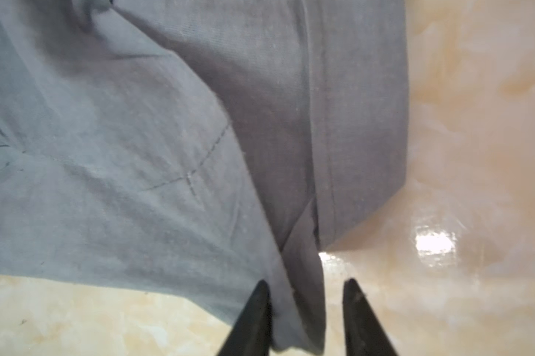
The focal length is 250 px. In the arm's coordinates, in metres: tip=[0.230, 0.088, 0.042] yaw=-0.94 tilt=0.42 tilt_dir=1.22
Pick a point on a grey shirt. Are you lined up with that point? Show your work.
Grey shirt: pixel (180, 83)
Where the gripper would land: (319, 249)
Gap right in the image ~ -0.054 m
Gap up in the image ~ 0.077 m
Image right, in the arm's axes = (cos(yaw), sin(yaw)) = (cos(-0.94), sin(-0.94)) = (0.590, -0.808)
Image up, in the arm's axes = (-sin(yaw), cos(yaw)) = (0.808, 0.590)
Move = gap right * image right + gap up * image up = -0.054 * (0.590, -0.808) + 0.077 * (0.808, 0.590) = (0.030, 0.089) m
Target = tip + move = (0.230, 0.088) + (0.030, 0.089) = (0.260, 0.177) m
Length of the move = sqrt(0.030**2 + 0.089**2) = 0.094 m
Lined up (within 0.02 m)? 0.094 >= 0.02, so no
